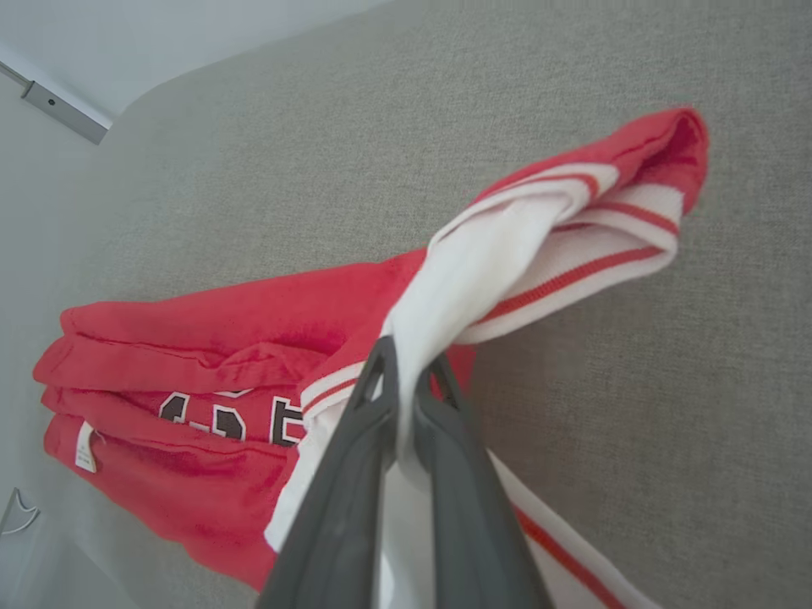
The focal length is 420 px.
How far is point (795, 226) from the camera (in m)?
0.135
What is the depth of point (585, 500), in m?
0.141
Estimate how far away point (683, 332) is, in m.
0.140
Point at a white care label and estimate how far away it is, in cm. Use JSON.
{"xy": [85, 459], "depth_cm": 25.4}
